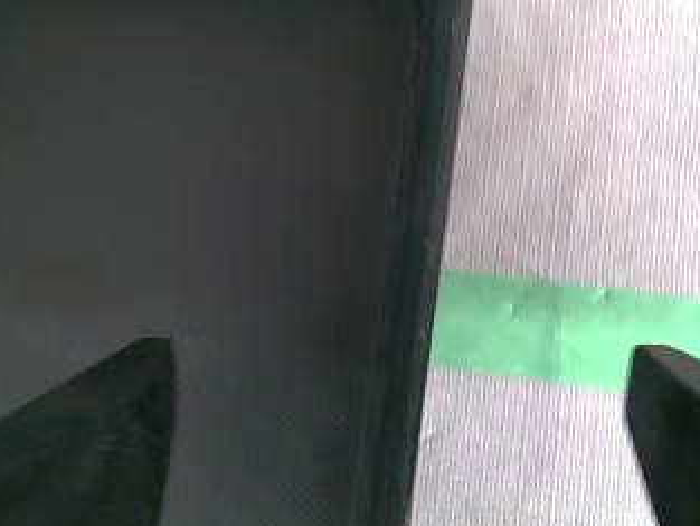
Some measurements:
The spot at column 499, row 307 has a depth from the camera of 17 centimeters.
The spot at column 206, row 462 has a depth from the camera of 17 centimeters.
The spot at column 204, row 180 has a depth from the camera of 17 centimeters.
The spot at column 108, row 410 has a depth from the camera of 8 centimeters.
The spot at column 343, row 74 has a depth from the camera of 17 centimeters.
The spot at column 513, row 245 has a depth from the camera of 17 centimeters.
